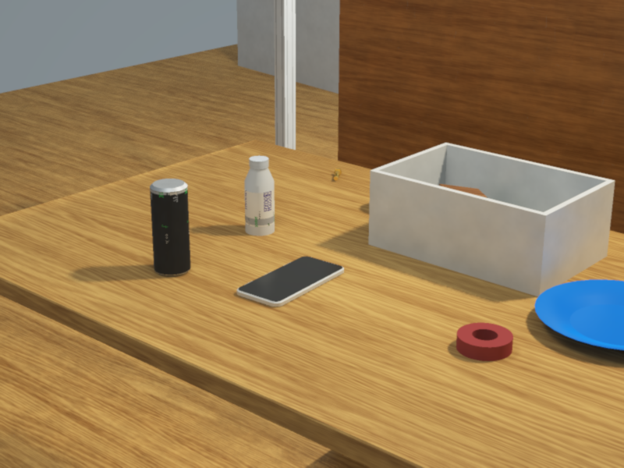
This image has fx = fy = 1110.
Distance from camera to the bottle at (259, 198): does it exceed 4m?
[a] No
[b] Yes

a

From where this photo was taken, how far away is the point at (581, 285)?
[a] 0.6m
[b] 2.5m
[c] 0.9m
[d] 1.5m

d

Looking at this photo, what's the depth of the can at (170, 227)?
[a] 0.8m
[b] 1.6m
[c] 2.9m

b

